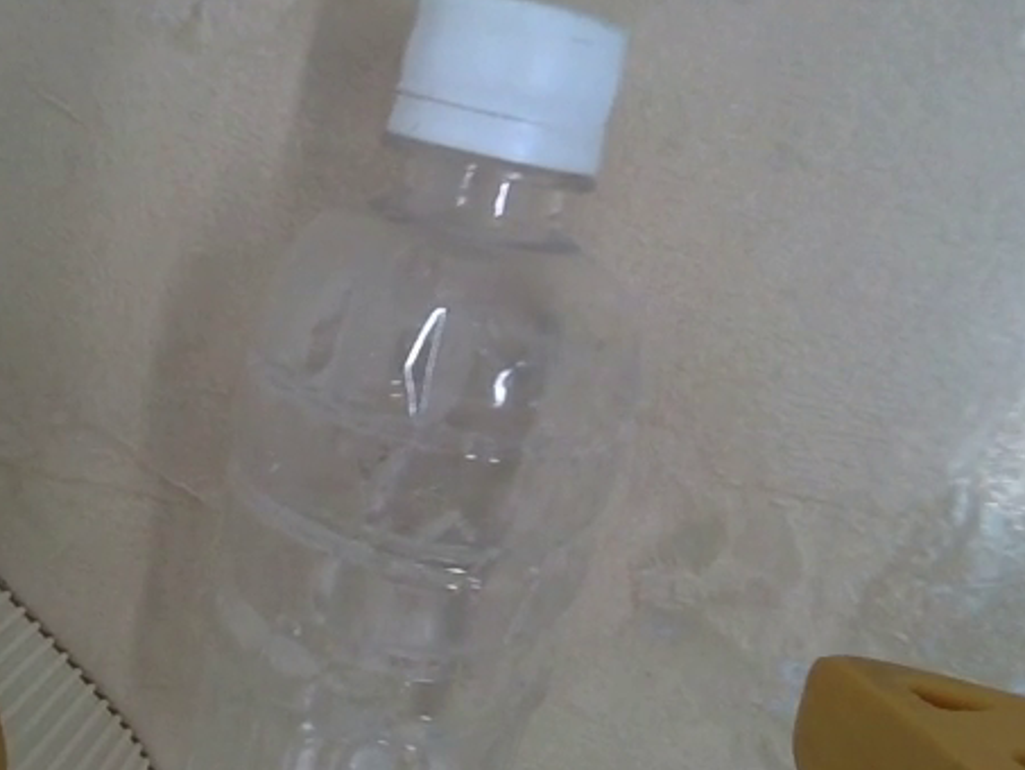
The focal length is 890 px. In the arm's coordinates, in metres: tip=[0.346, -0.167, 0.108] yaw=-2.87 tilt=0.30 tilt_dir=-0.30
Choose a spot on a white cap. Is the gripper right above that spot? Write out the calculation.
White cap: at (505, 69)
Spot straight below the gripper: (466, 516)
Offset right in the image ≈ 0.004 m
Offset up in the image ≈ 0.065 m
Image right, in the arm's axes = (cos(yaw), sin(yaw)) = (cos(-2.87), sin(-2.87)) = (-0.963, -0.268)
Image up, in the arm's axes = (-sin(yaw), cos(yaw)) = (0.268, -0.963)
Move = offset right * image right + offset up * image up = 0.004 * (-0.963, -0.268) + 0.065 * (0.268, -0.963) = (0.014, -0.064) m
New position = tip + move = (0.346, -0.167) + (0.014, -0.064) = (0.360, -0.231) m
Distance to move = sqrt(0.014^2 + (-0.064)^2) = 0.066 m
Lined up (within 0.02 m)? 0.066 >= 0.02, so no
